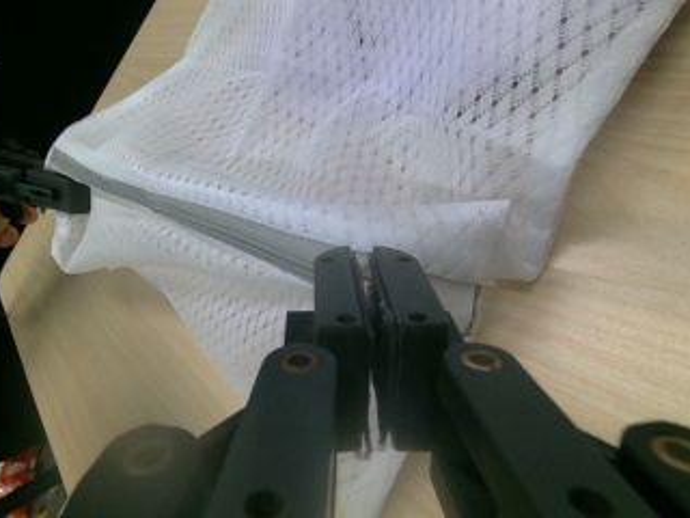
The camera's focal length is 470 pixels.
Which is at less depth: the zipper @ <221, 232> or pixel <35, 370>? the zipper @ <221, 232>
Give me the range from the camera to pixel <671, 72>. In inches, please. 5.8 inches
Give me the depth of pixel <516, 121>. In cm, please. 15.6 centimeters
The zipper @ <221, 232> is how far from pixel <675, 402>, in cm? 15.2 centimeters
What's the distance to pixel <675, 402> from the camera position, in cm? 12.1 centimeters
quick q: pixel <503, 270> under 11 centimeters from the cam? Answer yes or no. no
